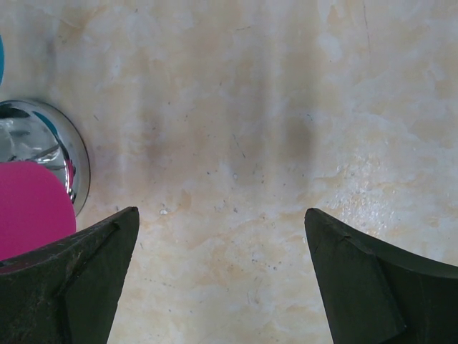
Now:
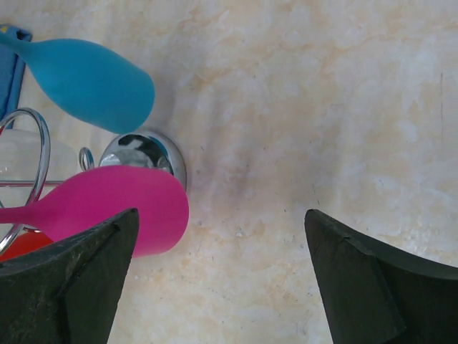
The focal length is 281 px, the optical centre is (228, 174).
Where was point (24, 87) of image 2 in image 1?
out of view
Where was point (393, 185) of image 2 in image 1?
[324, 117]
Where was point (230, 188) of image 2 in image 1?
[140, 160]
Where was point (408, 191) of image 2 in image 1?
[341, 121]
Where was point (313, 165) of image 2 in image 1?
[229, 112]
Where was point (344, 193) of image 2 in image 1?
[271, 139]
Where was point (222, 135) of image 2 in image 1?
[115, 96]
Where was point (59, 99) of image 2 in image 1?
out of view
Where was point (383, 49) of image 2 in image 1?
out of view
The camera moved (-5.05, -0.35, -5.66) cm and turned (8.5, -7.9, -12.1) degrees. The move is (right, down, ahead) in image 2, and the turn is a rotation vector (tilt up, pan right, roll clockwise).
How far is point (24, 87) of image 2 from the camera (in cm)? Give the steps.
In image 1: out of view, so can't triangulate
Depth ≈ 52.1 cm
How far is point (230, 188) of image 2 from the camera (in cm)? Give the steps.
In image 1: (140, 160)
Lens distortion: small
With the camera's turn undone = (140, 160) rotated by (-8.5, 7.9, 12.1) degrees = (181, 188)
Shift in x = 181 - 230 = -49 px
Pixels from centre = 181 - 228 = -47 px
Depth = (focal length * move right - pixels from centre * move ahead) / shift = (281 * (-5.05) - (-47) * (-5.66)) / (-49) = (-1419.05 - 266.02) / (-49) = -1685.07 / (-49) = 34.4 cm
